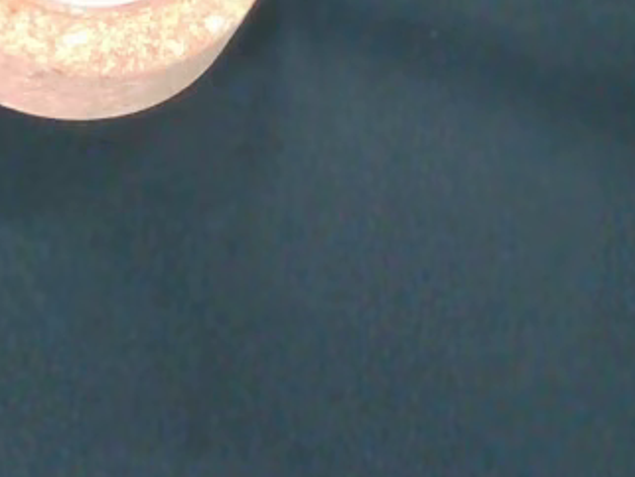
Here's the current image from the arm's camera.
- How far is the spot at (300, 188) from where the picture was taken?
- It's about 26.7 cm away.
- What's the camera's distance to the spot at (316, 219)?
- Around 26.6 cm.
- distance from camera to the spot at (12, 286)?
- Depth: 24.2 cm.
- I'd like the distance from the camera to the spot at (492, 379).
- I'd say 27.1 cm.
